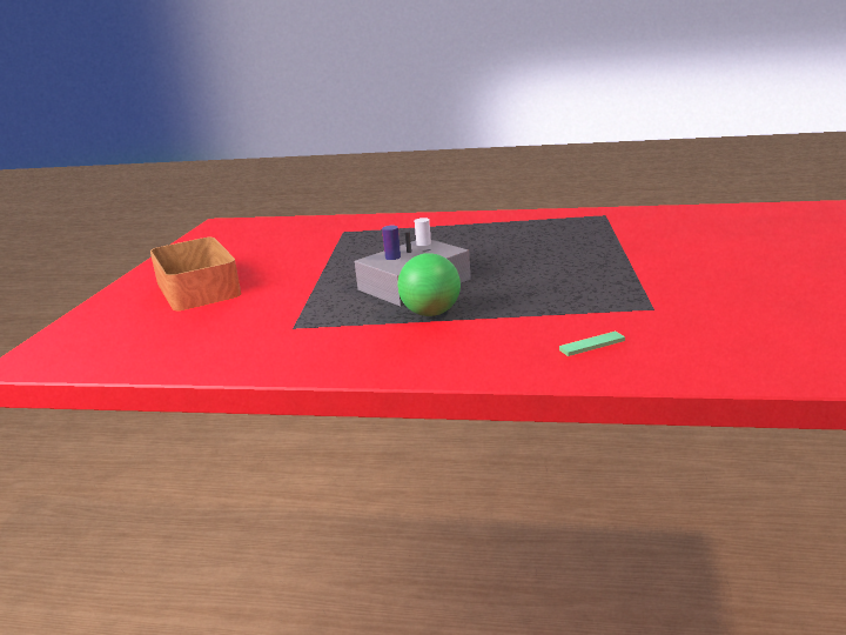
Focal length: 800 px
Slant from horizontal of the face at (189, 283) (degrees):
90
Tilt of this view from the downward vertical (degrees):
67
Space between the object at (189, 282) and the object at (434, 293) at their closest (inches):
8.7
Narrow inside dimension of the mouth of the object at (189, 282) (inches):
3.1
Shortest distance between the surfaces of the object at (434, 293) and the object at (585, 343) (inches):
5.2
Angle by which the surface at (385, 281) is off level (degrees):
90
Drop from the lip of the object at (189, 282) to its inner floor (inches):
1.7
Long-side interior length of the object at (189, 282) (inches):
5.0
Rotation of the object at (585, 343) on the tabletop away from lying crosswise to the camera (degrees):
22
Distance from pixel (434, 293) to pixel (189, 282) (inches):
12.0
